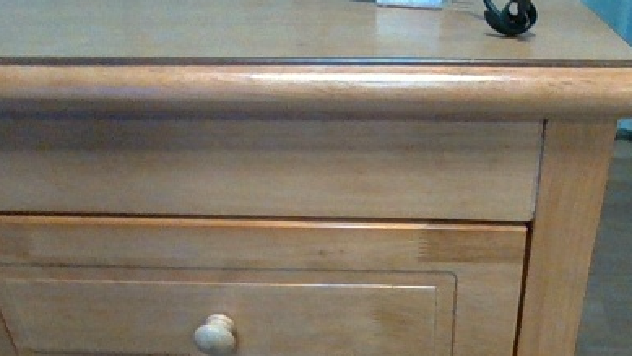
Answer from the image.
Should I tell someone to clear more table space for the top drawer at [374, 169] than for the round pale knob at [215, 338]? yes
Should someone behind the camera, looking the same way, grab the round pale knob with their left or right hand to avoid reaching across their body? left
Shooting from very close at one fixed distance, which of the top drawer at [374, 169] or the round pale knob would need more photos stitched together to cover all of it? the top drawer
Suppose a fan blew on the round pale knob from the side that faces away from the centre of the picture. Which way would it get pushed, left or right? right
